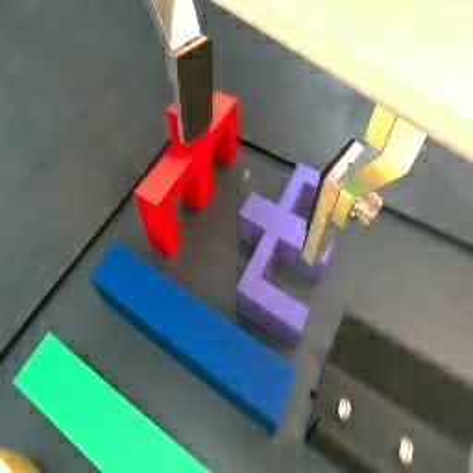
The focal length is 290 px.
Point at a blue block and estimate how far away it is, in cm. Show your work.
Pixel: (246, 374)
Endpoints: (102, 263), (284, 401)
Size in the image = √((284 - 102)² + (401 - 263)²) = 228 px
Physical size ≈ 19.3 cm
Distance = focal length · physical size / size in the image = 290 · 19.3 / 228 = 24.5 cm
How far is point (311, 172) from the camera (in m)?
0.348
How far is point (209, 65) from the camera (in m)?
0.169
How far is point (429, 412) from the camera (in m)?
0.241
